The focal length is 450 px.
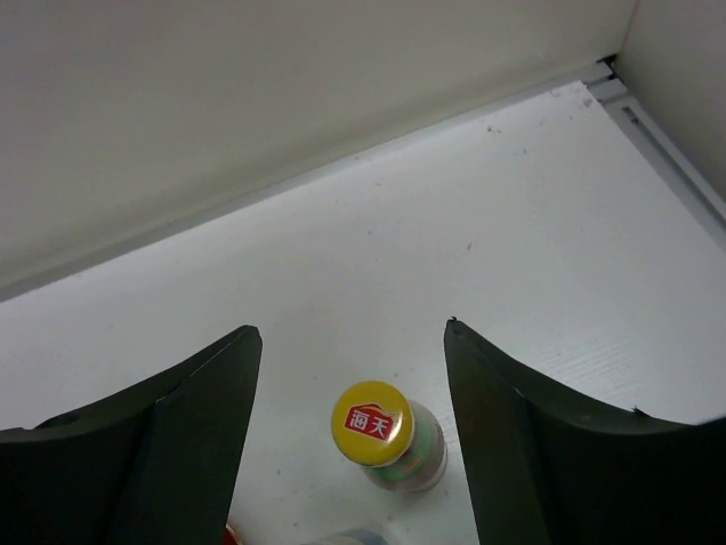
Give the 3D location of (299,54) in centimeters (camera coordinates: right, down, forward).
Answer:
(-5.3, -18.4, 37.8)

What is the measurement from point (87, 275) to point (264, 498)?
31.3 centimetres

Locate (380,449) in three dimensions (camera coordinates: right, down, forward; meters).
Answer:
(0.007, 0.068, 0.171)

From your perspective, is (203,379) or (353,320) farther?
(353,320)

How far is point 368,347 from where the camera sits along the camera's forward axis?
1.278 feet

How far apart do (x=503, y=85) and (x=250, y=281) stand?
33.6 centimetres

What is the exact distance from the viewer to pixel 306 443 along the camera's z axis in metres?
0.364

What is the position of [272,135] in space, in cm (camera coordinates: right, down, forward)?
(-9.1, -13.7, 44.9)

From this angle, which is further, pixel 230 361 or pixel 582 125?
pixel 582 125

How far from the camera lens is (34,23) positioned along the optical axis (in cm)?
30.0

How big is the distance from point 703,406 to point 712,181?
0.219 metres

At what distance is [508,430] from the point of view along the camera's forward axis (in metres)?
0.083

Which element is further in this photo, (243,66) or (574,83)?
(574,83)

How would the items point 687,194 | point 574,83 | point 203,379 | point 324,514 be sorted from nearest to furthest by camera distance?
point 203,379 → point 324,514 → point 687,194 → point 574,83

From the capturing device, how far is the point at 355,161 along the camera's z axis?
0.485m

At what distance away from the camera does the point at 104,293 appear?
47.1cm

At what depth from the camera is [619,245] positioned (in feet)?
1.273

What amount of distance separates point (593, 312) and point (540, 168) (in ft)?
0.503

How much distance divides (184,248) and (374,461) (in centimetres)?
37.5

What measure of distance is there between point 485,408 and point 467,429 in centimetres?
2.2

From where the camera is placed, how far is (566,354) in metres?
0.356

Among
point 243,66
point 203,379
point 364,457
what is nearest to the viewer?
point 203,379

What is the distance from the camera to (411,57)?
0.415 metres
